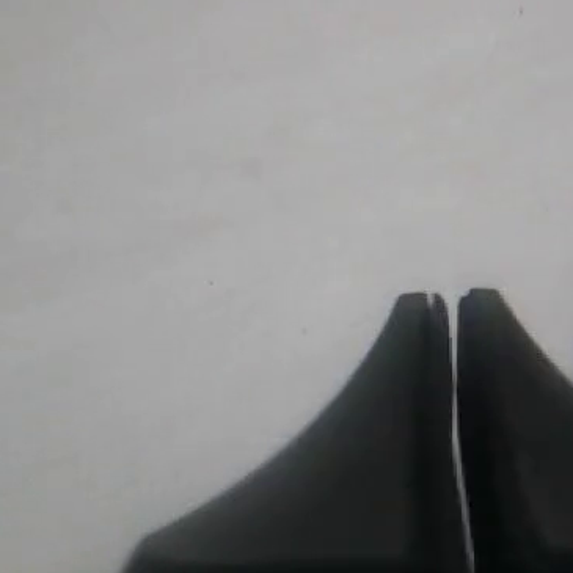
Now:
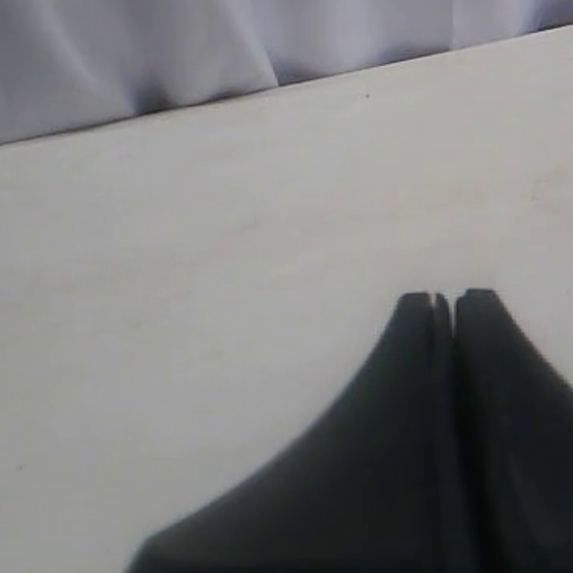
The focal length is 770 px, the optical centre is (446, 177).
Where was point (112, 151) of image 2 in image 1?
out of view
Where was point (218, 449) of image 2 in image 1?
[92, 253]
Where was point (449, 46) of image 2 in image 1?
out of view
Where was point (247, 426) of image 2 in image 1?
[122, 222]
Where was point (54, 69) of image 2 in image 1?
out of view
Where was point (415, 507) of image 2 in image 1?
on the gripper
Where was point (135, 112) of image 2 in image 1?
out of view
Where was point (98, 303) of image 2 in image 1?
out of view
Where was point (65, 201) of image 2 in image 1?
out of view
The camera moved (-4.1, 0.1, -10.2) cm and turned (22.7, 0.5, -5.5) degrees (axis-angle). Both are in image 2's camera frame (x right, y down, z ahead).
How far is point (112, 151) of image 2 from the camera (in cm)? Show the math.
Same point in image 1: out of view, so can't triangulate
Depth ≈ 52.8 cm
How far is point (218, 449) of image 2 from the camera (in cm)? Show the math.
Same point in image 1: (92, 253)
Lens distortion: small
Corrected for the turn = (92, 253) rotated by (-22.7, -0.5, 5.5) degrees = (18, 551)
Parallax in x = 18 - 218 = -200 px
Pixels from centre = 18 - 446 = -428 px
Depth = (focal length × move right - pixels from centre × move ahead) / parallax = (770 × (-4.1) - (-428) × (-10.2)) / (-200) = (-3157 - 4365.6) / (-200) = -7522.6 / (-200) = 37.6 cm
